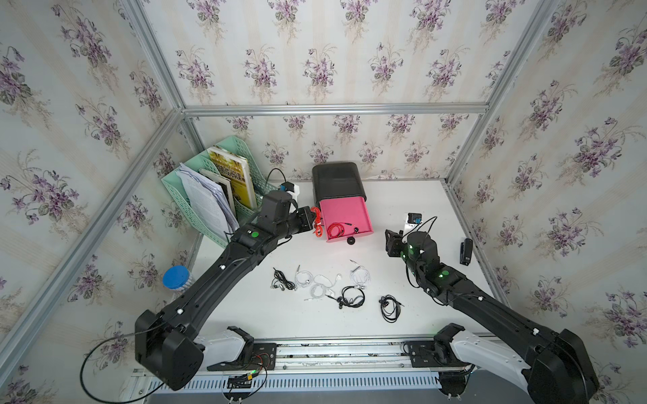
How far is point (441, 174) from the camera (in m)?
1.260
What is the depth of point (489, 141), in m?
0.998
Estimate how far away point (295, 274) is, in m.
0.913
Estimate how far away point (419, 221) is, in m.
0.683
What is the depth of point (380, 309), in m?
0.831
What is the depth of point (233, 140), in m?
1.037
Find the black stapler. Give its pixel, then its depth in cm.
(466, 247), 95.4 cm
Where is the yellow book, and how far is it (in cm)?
(235, 168), 93.5 cm
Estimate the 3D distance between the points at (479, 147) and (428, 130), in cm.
22.8
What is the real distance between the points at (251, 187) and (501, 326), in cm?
89.3
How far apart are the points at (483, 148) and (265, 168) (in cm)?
98.0
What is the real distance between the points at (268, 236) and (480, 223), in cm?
95.4
